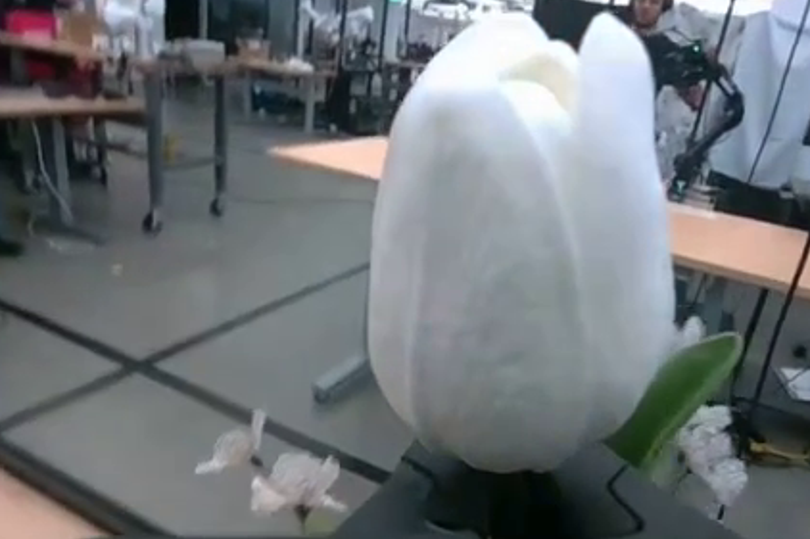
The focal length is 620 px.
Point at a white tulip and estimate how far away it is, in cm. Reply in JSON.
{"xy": [523, 336], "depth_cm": 7.2}
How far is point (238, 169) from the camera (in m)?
4.951
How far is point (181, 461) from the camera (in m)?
1.837
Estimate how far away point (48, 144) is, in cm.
322.6
